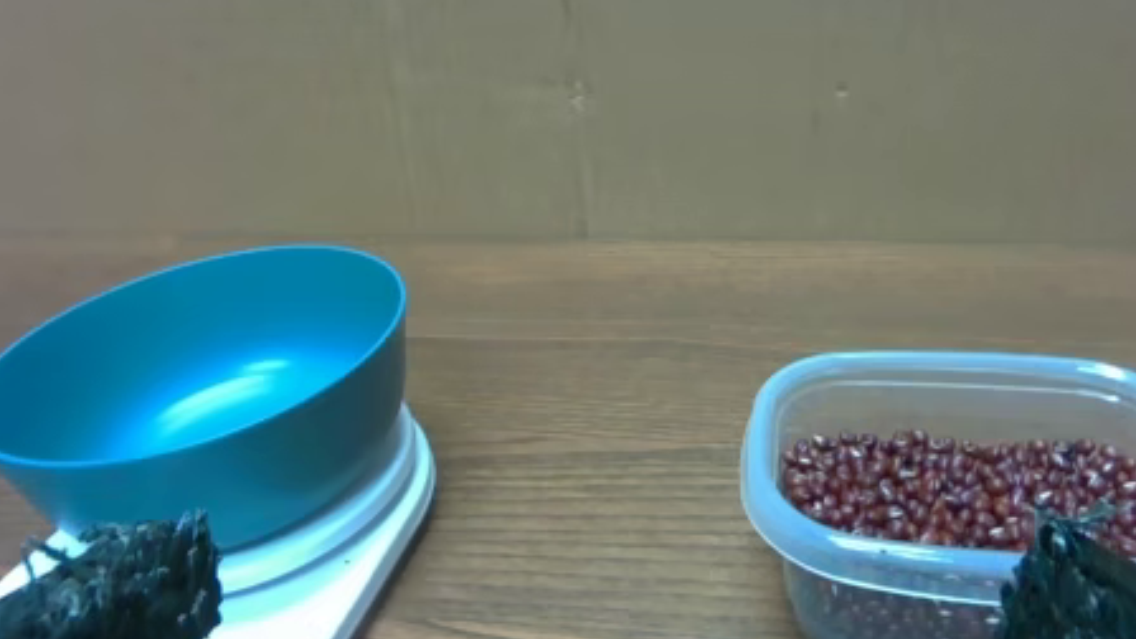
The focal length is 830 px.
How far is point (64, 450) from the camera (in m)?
0.341
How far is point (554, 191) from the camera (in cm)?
64.4
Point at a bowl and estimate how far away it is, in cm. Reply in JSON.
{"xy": [204, 394], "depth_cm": 39.7}
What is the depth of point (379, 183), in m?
0.674
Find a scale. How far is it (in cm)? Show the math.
Pixel: (305, 581)
Edge pixels: (264, 541), (370, 607)
Size in the image = √((370 − 264)² + (607 − 541)²) = 125 px
True size ≈ 4.7 cm
Depth = focal length × true size / size in the image = 830 × 4.7 / 125 = 31.2 cm
